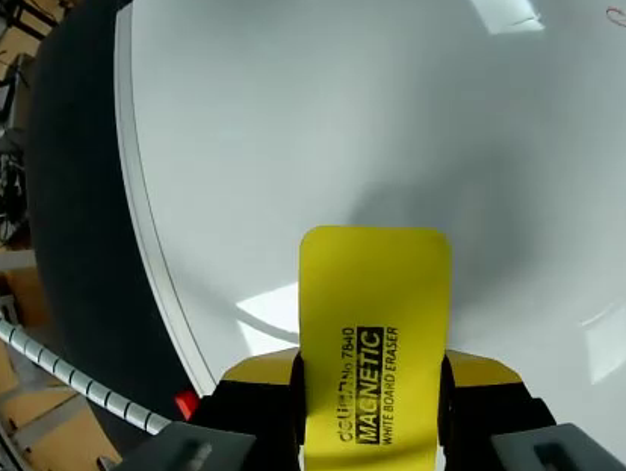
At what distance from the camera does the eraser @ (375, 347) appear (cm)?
8.8
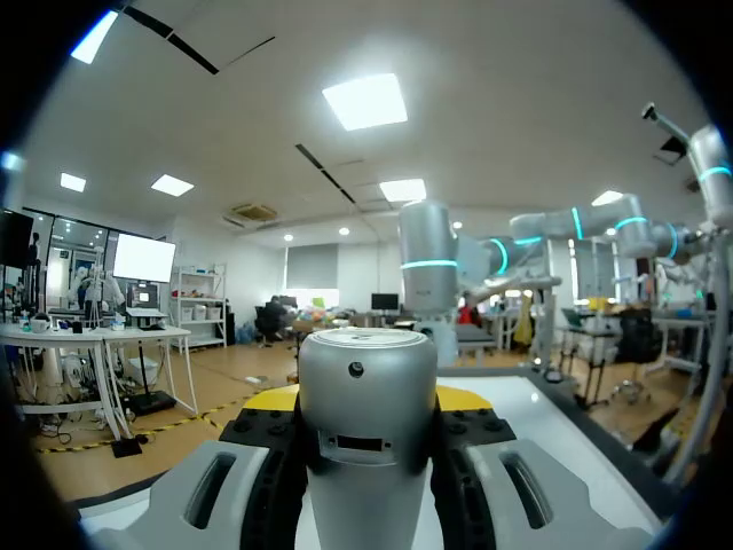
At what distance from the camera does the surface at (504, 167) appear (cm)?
249.7
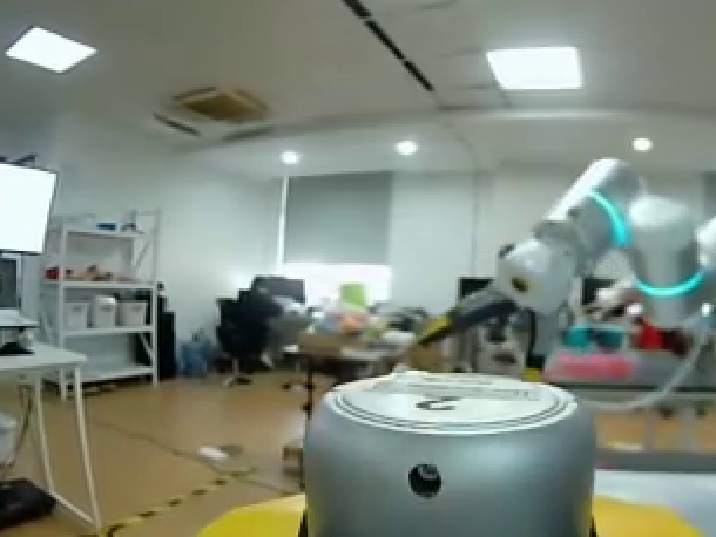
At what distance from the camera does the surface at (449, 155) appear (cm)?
489.3
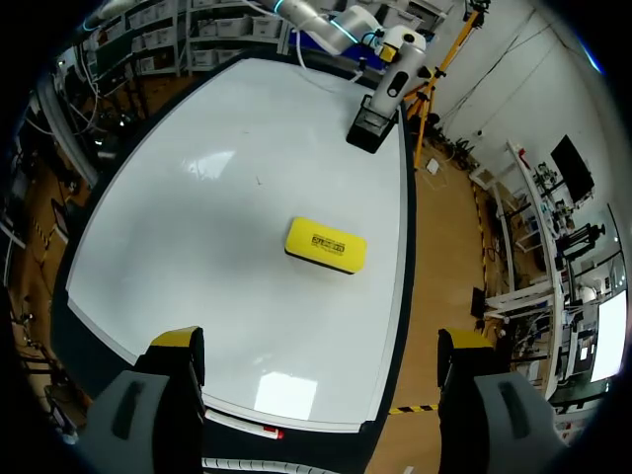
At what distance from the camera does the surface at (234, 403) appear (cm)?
19.1
